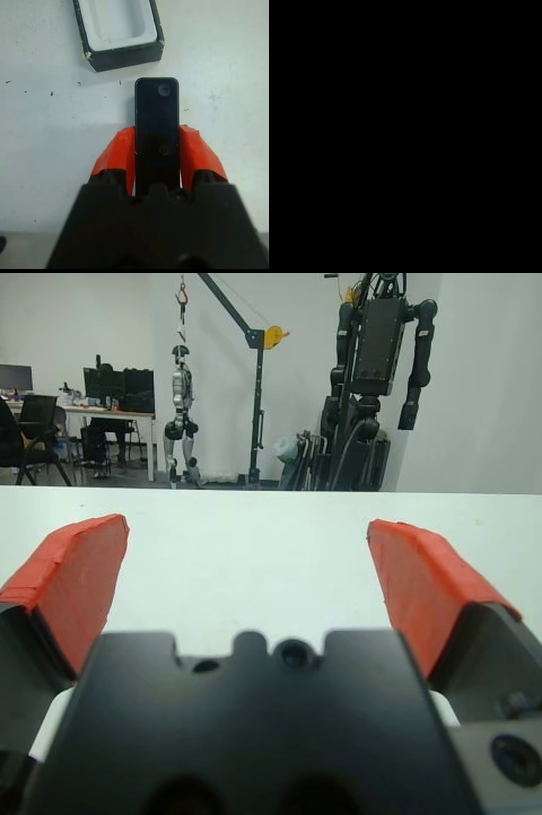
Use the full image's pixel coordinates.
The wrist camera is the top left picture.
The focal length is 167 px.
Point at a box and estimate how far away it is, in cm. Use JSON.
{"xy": [118, 31], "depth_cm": 11.6}
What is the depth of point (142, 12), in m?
0.102
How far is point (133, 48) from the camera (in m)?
0.100
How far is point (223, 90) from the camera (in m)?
0.125
